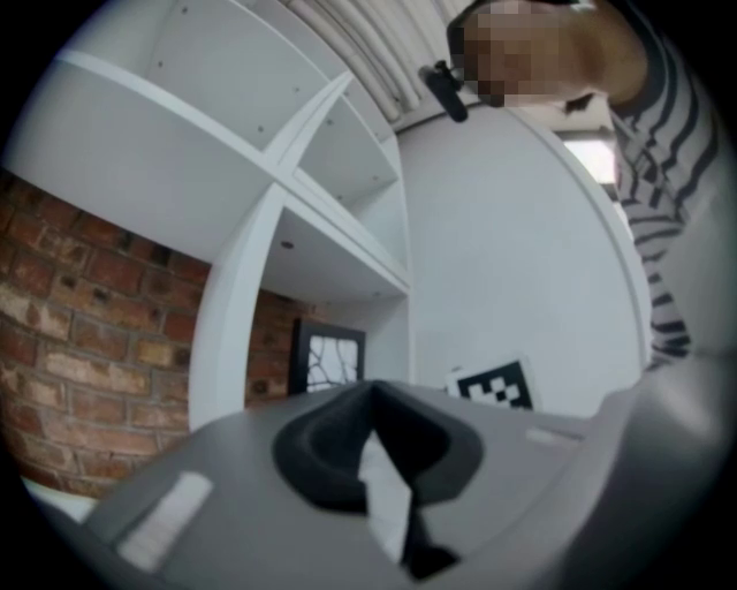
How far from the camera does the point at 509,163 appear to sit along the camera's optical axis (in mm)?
586

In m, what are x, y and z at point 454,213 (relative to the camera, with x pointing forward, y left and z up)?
(0.687, -0.374, 0.353)

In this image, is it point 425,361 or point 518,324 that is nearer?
point 518,324

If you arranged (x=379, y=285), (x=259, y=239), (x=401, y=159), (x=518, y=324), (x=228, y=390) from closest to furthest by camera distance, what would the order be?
(x=228, y=390), (x=259, y=239), (x=379, y=285), (x=518, y=324), (x=401, y=159)

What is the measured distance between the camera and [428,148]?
88.7 centimetres

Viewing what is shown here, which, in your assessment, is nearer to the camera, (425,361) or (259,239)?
(259,239)

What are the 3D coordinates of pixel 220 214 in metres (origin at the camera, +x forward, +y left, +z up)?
(0.130, 0.145, 0.077)

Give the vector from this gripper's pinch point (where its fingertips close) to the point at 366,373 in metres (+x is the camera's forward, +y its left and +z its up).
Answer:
(0.207, 0.014, -0.101)

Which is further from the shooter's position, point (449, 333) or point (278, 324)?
point (449, 333)

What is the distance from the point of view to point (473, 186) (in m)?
0.665

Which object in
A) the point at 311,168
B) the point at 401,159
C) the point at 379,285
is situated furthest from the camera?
the point at 401,159

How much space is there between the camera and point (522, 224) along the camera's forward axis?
20.30 inches

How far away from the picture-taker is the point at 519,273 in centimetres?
48.9

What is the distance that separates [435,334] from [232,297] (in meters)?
0.623

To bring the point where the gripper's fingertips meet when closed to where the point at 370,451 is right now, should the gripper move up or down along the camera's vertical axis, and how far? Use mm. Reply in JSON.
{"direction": "down", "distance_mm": 287}

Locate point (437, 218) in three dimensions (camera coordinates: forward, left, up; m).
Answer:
(0.728, -0.306, 0.343)

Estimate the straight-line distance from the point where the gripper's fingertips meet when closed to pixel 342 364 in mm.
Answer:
96

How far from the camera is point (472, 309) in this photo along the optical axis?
0.552 m

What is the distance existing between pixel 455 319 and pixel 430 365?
187 mm

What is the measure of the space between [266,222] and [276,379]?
15.35 inches

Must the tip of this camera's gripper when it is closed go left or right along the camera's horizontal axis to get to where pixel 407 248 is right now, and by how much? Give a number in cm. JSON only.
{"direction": "right", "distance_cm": 6.9}

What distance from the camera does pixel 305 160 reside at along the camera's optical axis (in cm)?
34.5

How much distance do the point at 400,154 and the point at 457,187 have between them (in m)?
0.575

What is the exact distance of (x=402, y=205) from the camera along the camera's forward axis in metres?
0.387

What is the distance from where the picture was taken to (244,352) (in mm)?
88

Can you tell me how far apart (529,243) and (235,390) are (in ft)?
2.658

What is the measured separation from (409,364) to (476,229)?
621 millimetres
